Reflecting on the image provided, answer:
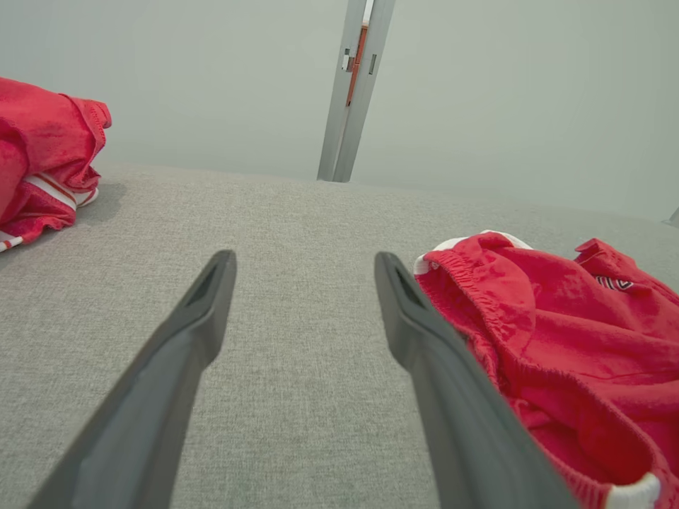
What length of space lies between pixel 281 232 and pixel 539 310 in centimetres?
21.3

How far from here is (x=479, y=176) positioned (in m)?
0.829

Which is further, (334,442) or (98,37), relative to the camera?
(98,37)

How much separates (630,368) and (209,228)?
0.330 meters

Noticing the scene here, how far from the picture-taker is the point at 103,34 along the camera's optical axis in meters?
0.518

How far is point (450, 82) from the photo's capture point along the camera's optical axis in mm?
691

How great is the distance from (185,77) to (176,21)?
89mm

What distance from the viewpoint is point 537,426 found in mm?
206

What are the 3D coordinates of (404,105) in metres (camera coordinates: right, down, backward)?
(0.130, -0.298, -0.702)

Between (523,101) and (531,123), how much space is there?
0.057m

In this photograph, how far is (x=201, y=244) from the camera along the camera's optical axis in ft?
0.904

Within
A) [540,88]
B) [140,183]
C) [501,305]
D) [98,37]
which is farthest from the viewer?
[540,88]

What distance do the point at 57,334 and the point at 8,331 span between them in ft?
0.094

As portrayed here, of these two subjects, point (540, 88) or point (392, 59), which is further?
point (540, 88)

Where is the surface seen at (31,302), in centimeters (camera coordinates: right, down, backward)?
(-19.8, 3.2, -19.7)

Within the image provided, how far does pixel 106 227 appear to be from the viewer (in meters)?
0.270

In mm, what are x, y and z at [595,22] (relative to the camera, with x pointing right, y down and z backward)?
(486, -441, -677)

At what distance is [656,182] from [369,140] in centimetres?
76.7

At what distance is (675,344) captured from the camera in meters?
0.247

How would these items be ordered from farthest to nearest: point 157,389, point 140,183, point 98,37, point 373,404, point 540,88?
point 540,88, point 98,37, point 140,183, point 373,404, point 157,389

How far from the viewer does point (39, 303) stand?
0.197 metres

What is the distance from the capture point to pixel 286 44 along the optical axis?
0.593m

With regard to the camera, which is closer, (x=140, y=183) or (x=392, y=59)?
(x=140, y=183)
